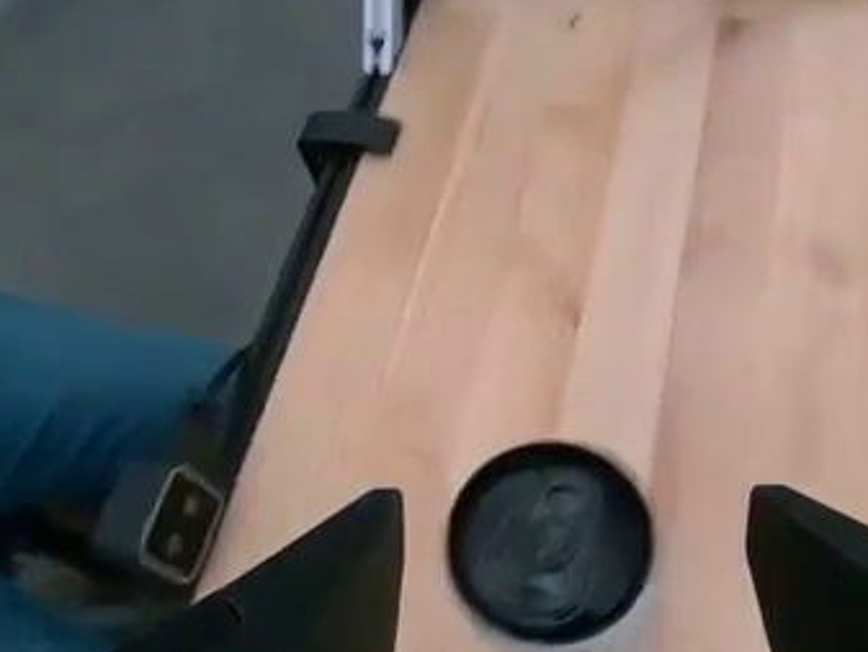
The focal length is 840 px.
range to the dark-topped silver can from gripper tips: 0.108 m
